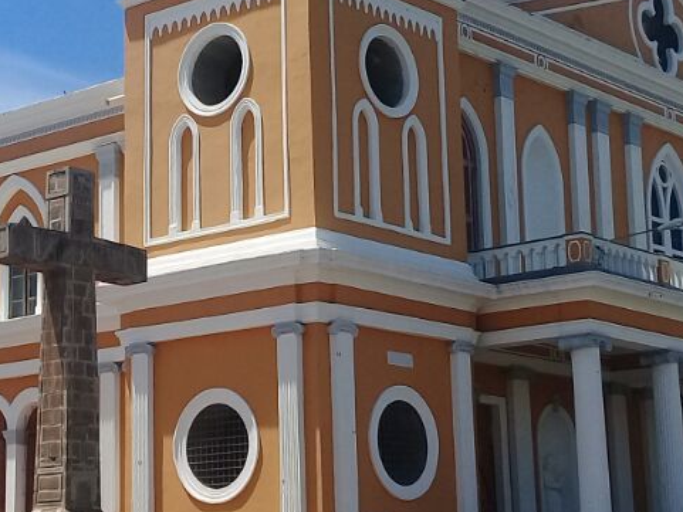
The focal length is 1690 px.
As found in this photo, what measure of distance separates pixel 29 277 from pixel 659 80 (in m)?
12.4

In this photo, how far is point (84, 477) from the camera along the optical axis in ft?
63.8

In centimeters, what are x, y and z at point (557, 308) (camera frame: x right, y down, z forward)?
(328, 80, 2594)

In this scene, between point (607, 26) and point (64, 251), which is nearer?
point (64, 251)

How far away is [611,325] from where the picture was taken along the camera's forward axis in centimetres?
2605

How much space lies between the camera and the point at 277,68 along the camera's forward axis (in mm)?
24880

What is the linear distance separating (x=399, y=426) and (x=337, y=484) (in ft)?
6.70

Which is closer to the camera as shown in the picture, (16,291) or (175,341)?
(175,341)

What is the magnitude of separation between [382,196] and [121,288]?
4.22m

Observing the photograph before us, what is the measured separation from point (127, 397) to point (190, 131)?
4455 millimetres

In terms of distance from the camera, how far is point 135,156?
1044 inches

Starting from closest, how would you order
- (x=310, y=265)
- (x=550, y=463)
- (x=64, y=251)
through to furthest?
(x=64, y=251)
(x=310, y=265)
(x=550, y=463)

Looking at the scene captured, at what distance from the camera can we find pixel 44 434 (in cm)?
1963

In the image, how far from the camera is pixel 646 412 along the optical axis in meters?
31.0

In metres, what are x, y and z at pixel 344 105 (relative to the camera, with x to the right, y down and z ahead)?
(0.04, -2.23, 25.00)

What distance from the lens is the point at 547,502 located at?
1157 inches

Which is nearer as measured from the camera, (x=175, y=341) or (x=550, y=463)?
(x=175, y=341)

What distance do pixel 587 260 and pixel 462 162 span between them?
2.75 m

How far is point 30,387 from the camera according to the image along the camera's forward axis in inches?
1154

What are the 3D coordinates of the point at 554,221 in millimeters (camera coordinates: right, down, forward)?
(3755, -607, 30080)

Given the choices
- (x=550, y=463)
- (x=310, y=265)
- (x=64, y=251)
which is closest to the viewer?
(x=64, y=251)

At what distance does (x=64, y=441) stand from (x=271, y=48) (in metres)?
7.98

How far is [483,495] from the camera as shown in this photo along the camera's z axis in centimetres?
2839
